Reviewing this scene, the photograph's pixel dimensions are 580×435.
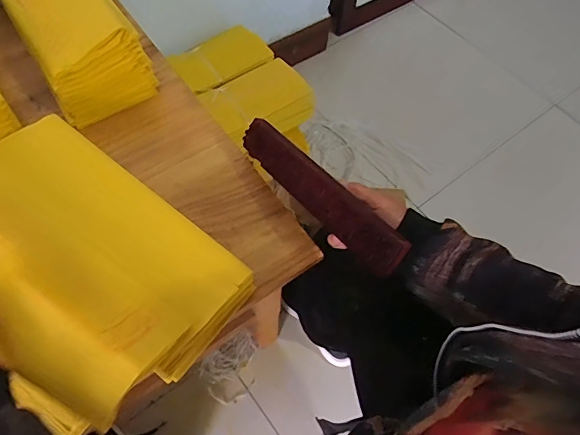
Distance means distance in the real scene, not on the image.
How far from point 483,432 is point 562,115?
1.25m

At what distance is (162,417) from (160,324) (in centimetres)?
57.7

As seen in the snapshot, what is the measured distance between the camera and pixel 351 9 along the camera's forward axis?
1305 mm

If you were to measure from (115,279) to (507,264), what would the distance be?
382 mm

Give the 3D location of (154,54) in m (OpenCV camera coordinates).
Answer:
(-0.207, -0.249, 0.660)

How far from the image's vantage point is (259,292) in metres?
0.50

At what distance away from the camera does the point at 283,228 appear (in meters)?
0.54

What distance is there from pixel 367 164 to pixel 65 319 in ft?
2.97

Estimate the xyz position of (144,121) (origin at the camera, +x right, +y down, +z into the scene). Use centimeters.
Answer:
(-20.4, -13.6, 60.9)

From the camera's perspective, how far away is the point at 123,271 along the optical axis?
404 millimetres

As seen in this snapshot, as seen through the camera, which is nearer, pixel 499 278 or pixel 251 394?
pixel 499 278

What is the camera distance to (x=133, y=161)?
0.56m

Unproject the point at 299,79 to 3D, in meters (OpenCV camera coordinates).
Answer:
(0.020, -0.287, 0.901)

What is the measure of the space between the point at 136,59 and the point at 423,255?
447 millimetres

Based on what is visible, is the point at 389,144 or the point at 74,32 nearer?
the point at 74,32

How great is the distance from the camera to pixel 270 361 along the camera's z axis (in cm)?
89.8

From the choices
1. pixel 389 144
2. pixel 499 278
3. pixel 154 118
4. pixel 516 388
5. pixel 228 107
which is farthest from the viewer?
pixel 389 144

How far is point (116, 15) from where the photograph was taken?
55.6cm

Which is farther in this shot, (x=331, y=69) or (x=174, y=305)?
(x=331, y=69)

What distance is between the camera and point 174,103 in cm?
62.7

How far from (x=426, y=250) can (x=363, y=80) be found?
3.963ft

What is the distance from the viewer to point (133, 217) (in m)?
0.44

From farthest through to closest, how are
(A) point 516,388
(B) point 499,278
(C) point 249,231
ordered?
(C) point 249,231
(B) point 499,278
(A) point 516,388
